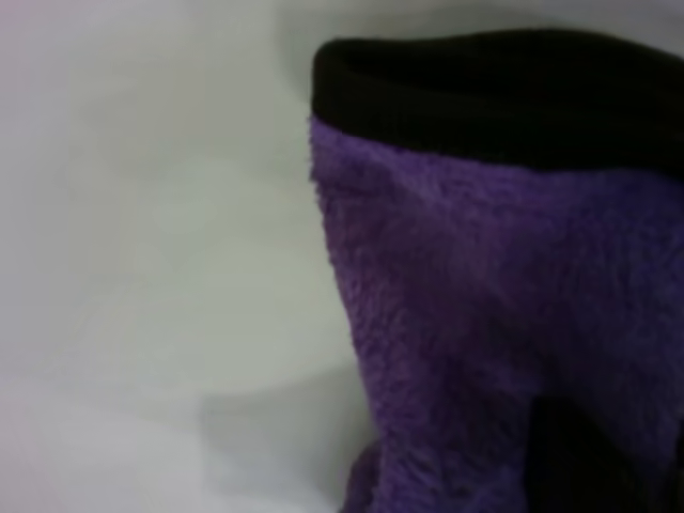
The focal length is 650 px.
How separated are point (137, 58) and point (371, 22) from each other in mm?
47

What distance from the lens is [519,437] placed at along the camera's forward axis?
0.113 m

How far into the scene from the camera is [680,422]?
0.356 feet

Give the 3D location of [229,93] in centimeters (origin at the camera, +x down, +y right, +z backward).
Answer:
(-3.4, -2.2, -13.1)

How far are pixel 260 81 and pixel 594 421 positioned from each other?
0.290 feet

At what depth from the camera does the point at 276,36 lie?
128mm

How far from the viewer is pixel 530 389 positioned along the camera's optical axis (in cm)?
11.4

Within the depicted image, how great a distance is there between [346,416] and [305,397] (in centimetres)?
1.1

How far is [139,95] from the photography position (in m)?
0.132

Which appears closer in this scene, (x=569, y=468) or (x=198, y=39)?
(x=569, y=468)

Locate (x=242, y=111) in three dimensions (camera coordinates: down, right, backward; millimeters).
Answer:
(-31, -19, -132)

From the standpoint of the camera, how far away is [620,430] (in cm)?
11.3

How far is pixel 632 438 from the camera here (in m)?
0.115

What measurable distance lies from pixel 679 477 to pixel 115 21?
130mm

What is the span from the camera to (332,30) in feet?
0.413

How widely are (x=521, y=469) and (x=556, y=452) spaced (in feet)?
0.036

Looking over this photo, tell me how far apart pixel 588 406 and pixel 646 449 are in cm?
1.2

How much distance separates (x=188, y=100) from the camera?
0.132 meters

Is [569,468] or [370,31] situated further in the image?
[370,31]

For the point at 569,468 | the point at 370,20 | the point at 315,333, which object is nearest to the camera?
the point at 569,468

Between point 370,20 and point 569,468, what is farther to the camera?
point 370,20

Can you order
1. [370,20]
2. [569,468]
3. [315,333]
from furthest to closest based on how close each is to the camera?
[315,333] → [370,20] → [569,468]

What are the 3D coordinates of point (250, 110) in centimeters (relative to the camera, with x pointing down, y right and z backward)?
(-3.1, -1.7, -13.2)
